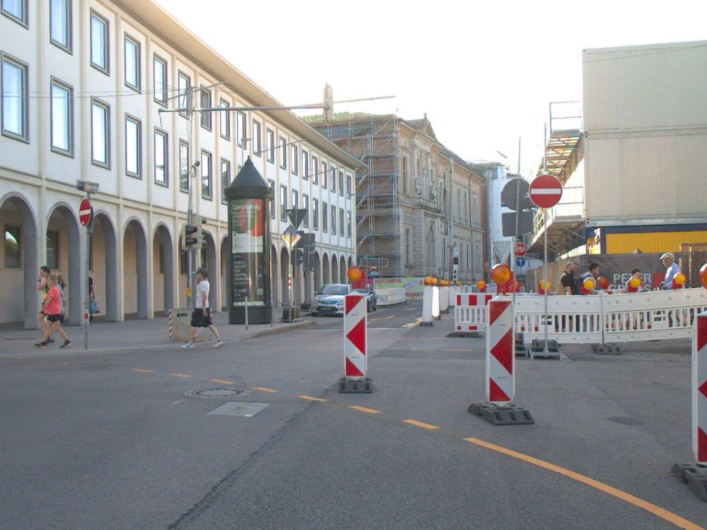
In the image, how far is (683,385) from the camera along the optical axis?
10801 millimetres

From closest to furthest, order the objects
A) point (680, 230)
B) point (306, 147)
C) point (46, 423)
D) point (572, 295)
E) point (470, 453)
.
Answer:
point (470, 453) → point (46, 423) → point (572, 295) → point (680, 230) → point (306, 147)

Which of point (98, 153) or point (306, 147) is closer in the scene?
point (98, 153)

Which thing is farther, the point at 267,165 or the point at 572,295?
the point at 267,165

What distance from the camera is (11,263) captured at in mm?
32646

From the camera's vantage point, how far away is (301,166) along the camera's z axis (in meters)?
54.5

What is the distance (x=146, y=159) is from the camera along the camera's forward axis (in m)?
31.1

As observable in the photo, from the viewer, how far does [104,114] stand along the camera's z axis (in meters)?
28.2

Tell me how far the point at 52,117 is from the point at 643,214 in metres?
19.2

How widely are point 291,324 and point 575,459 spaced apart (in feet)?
65.0

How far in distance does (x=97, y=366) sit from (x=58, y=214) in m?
17.3

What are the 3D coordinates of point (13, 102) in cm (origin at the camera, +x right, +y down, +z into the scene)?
(-1115, -510, 2583)

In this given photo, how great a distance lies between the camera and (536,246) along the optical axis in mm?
44201

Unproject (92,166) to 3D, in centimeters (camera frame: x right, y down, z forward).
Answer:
(-885, -321, 2681)

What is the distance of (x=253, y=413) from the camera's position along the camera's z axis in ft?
28.2

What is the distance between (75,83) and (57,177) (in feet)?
10.9

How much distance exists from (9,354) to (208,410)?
941 centimetres

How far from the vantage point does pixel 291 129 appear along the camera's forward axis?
5245cm

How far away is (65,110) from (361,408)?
66.6ft

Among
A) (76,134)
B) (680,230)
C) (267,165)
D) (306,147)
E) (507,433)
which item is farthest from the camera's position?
(306,147)

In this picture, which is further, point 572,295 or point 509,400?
point 572,295

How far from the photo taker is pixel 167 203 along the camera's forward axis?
108ft

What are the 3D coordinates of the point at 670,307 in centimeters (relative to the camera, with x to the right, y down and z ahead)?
(619, 80, 1567)
